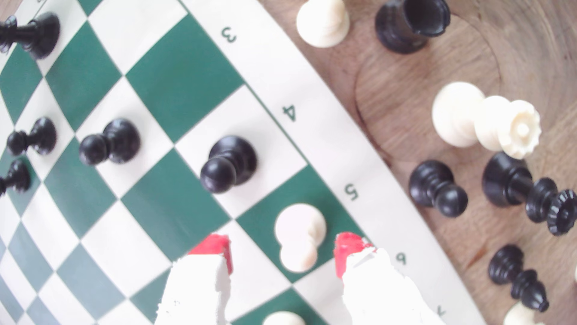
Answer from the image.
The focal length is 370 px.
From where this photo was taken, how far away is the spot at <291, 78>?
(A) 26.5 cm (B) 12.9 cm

B

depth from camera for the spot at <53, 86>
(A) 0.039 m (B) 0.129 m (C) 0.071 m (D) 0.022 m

B

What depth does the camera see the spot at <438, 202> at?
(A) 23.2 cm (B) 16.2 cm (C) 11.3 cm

C

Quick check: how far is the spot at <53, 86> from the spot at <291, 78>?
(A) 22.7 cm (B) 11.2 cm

B

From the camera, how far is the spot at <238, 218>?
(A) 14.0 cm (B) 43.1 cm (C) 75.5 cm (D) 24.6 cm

A

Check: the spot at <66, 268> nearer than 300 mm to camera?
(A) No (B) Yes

B

